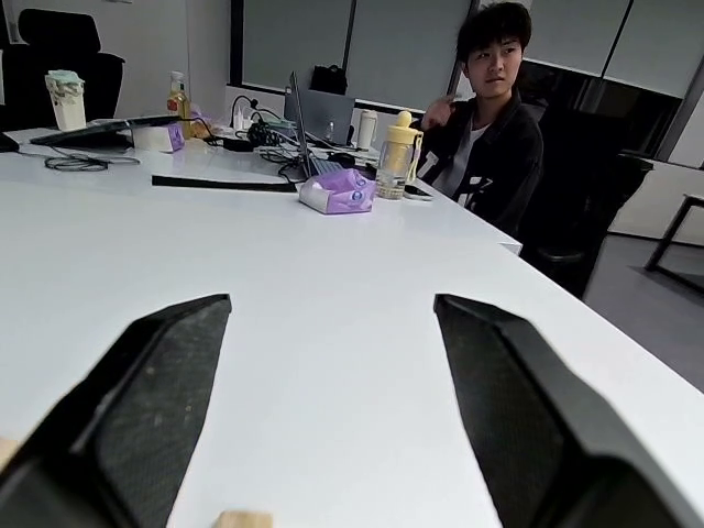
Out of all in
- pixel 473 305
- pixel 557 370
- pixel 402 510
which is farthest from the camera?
pixel 402 510

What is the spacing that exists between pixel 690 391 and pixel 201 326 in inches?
14.06

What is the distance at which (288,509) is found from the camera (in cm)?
14.6

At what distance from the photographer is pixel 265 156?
2.789 ft

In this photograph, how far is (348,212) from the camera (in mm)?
548

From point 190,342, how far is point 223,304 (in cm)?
1.9

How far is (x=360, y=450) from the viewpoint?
17.5 centimetres

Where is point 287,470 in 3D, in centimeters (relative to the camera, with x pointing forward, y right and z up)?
(16.1, -2.8, -9.0)

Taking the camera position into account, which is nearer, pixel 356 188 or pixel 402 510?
pixel 402 510

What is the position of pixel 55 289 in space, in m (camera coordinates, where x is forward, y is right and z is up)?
(0.259, -0.226, -0.005)

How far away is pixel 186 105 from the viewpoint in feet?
3.13

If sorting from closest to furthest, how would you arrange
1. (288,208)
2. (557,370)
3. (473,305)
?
(557,370) < (473,305) < (288,208)

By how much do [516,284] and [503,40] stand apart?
851 millimetres

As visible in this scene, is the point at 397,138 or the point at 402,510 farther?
the point at 397,138

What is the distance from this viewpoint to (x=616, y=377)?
0.26 meters

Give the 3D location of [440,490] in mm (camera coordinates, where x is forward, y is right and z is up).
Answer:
(164, 46, -101)

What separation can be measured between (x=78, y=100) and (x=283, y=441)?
1025 mm

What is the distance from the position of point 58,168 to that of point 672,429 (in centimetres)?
77.1

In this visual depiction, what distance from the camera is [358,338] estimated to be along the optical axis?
0.26 metres

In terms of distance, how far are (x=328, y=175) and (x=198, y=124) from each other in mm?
611

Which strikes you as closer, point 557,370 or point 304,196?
point 557,370

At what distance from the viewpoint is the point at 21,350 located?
0.665ft

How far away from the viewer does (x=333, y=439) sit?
0.18m
